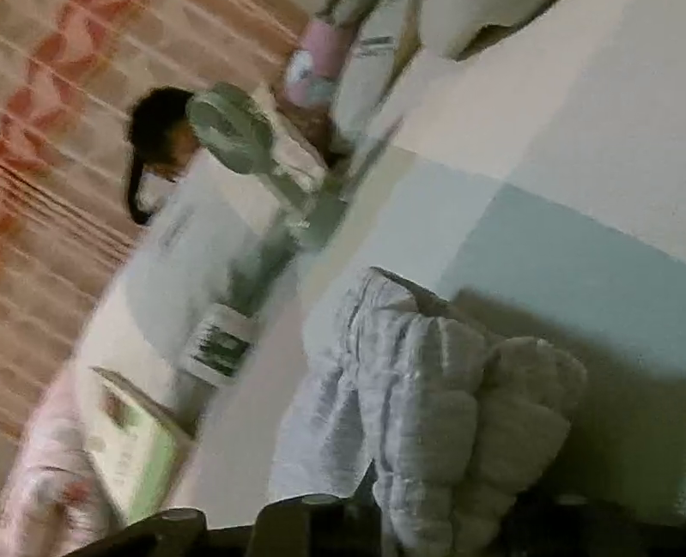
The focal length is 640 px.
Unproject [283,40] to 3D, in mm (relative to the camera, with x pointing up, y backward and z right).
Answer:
(930, -2387, -256)

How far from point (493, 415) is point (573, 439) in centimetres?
4.9

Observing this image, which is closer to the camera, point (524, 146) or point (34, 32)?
point (524, 146)

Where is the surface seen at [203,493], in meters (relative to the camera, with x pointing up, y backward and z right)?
(-0.200, -0.575, -0.138)

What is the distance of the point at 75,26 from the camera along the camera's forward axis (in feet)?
7.597

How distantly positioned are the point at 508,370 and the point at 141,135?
4.773 feet

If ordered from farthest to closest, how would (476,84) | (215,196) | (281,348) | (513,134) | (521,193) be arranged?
(215,196) → (281,348) → (476,84) → (513,134) → (521,193)

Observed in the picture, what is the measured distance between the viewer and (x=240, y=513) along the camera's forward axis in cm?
40.7

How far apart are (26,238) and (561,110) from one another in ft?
8.763

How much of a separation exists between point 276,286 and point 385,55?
1.240 ft

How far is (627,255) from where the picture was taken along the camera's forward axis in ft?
0.527

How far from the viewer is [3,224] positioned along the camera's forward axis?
8.117 feet

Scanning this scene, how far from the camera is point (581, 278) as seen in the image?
177 mm

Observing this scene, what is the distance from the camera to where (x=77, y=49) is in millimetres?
2344

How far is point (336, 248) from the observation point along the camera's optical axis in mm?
587

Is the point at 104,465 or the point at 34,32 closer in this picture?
the point at 104,465

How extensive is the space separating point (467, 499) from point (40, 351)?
9.442 feet

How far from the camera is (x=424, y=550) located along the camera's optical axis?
0.091 metres

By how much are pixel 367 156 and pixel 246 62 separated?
1.872 metres

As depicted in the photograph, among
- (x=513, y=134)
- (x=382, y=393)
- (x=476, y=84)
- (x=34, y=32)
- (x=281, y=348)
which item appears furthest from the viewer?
(x=34, y=32)

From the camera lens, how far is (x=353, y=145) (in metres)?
0.888

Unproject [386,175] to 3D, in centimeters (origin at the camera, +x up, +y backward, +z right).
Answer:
(9.1, -55.6, 3.7)

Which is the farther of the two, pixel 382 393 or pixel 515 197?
pixel 515 197
